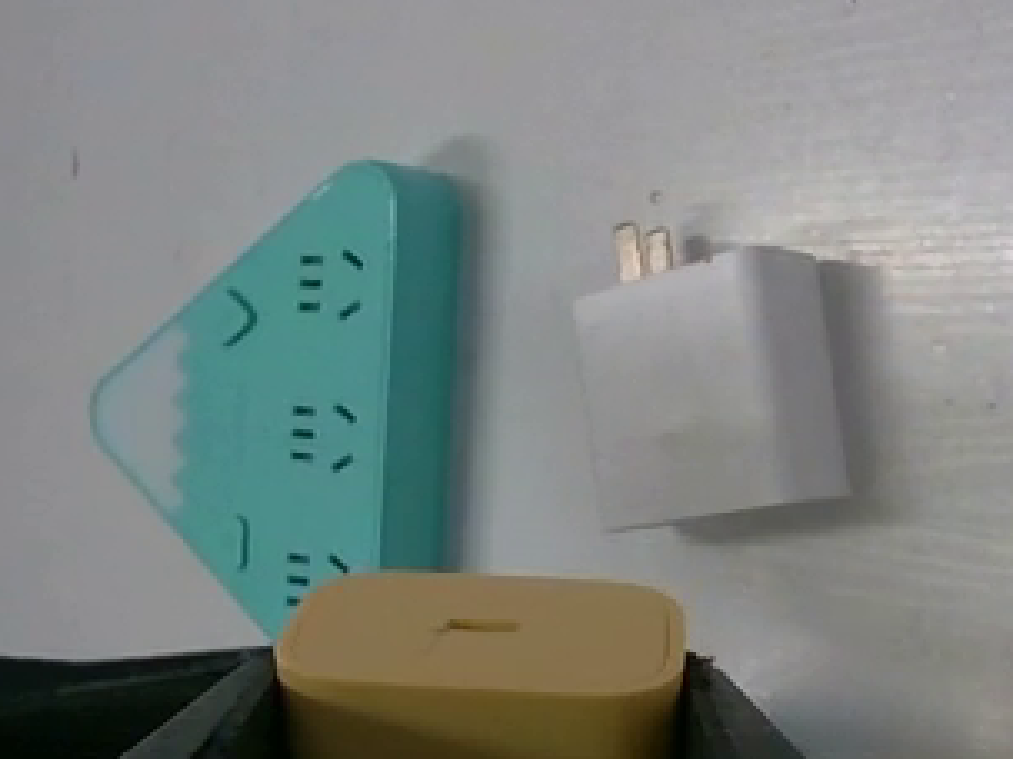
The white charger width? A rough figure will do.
Maybe 55 millimeters.

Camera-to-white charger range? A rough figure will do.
I'd say 283 millimeters.

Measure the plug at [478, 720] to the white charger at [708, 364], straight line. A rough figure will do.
Looks like 169 millimeters.

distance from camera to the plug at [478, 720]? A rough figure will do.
It's 129 millimeters away.

